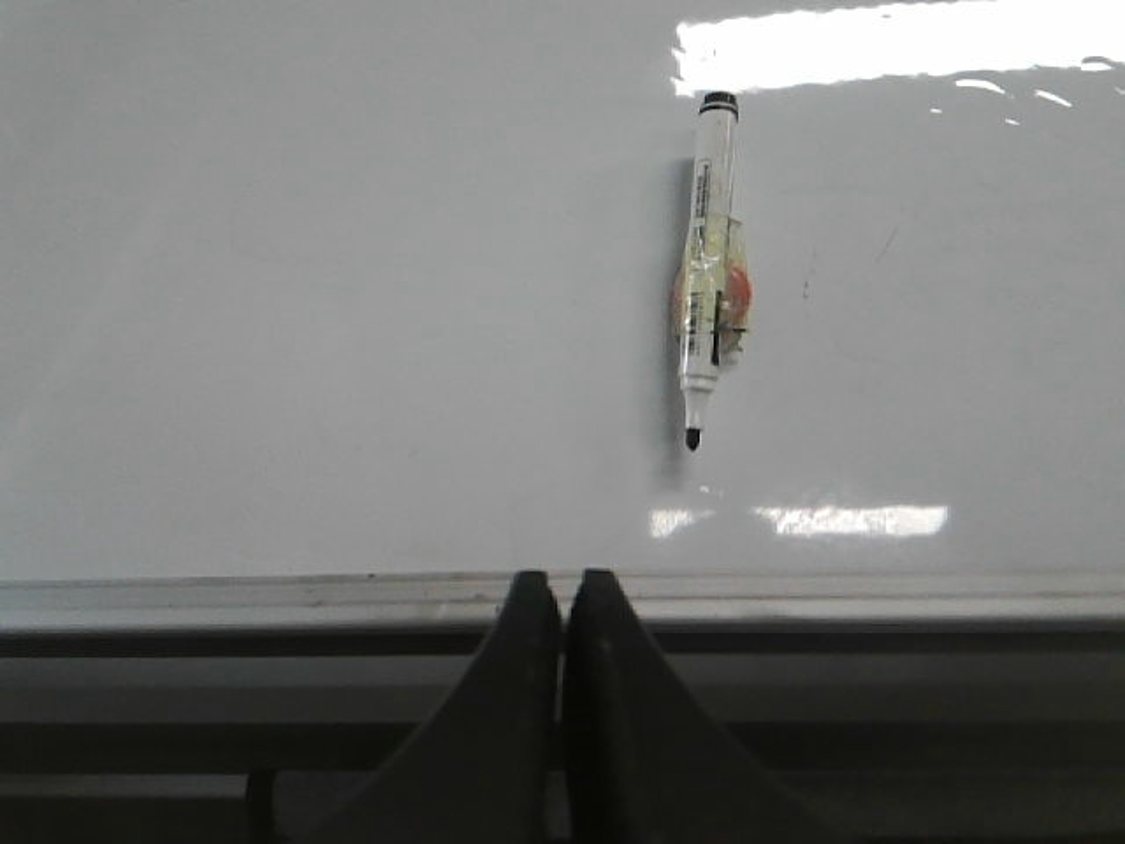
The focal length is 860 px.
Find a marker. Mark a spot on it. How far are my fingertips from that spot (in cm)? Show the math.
Where the fingertips would meet: at (560, 633), depth ≈ 11.6 cm
Marker: at (712, 285), depth ≈ 31.9 cm
Forward = object depth - fingertip depth = 31.9 - 11.6 = 20.3 cm
Right of the fingertips ≈ 5.5 cm
Down from the fingertips ≈ -7.0 cm
Total distance = sqrt(forward^2 + right^2 + down^2) = sqrt(20.3^2 + 5.5^2 + (-7.0)^2) = 22.2 cm
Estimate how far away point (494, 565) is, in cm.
32.1
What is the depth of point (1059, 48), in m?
0.359
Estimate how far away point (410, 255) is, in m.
0.350
